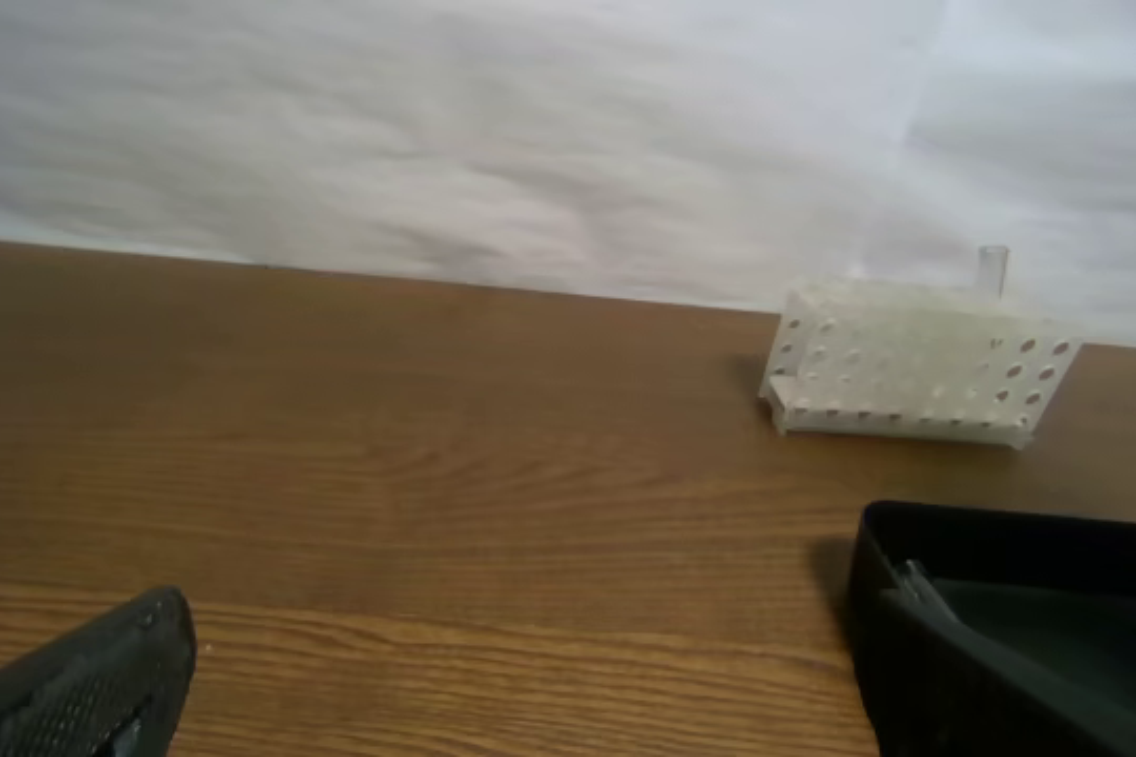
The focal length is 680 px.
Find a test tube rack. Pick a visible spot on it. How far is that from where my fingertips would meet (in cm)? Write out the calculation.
Where the fingertips would meet: at (521, 632), depth ≈ 9.6 cm
Test tube rack: at (920, 375), depth ≈ 45.3 cm
Ahead = object depth - fingertip depth = 45.3 - 9.6 = 35.7 cm
Right of the fingertips ≈ 26.8 cm
Down from the fingertips ≈ -3.9 cm
Distance = √(ahead² + right² + down²) = √(35.7² + 26.8² + (-3.9)²) = 44.8 cm
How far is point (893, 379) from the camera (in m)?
0.456
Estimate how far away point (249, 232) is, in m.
0.620
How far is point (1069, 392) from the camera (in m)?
0.555
